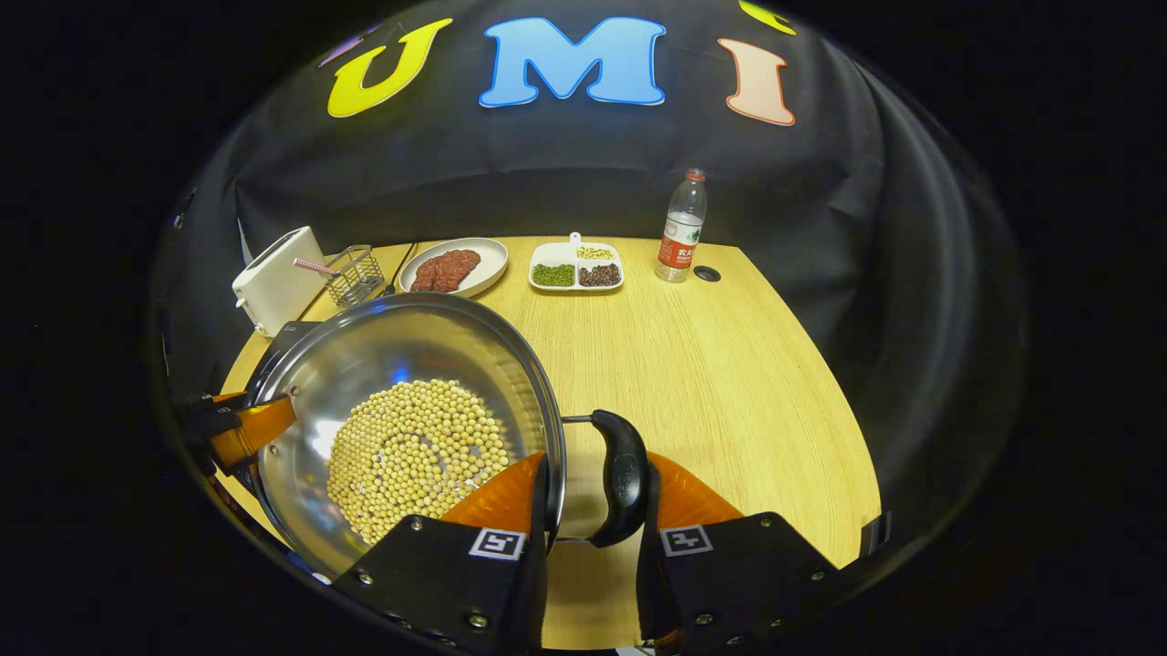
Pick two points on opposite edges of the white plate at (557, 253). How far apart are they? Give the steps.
Physical size ≈ 16.1 cm
Opposite edges: (531, 261), (621, 261)
Size in the image = 621 − 531 = 90 px
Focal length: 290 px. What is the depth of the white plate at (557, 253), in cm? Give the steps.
Depth = focal length × physical size / size in the image = 290 × 16.1 / 90 = 51.9 cm
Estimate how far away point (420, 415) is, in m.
0.205
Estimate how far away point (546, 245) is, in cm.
54.4
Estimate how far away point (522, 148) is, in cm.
44.3
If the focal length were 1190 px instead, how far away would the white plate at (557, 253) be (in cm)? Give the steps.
Depth = focal length × physical size / size in the image = 1190 × 16.1 / 90 = 212.9 cm
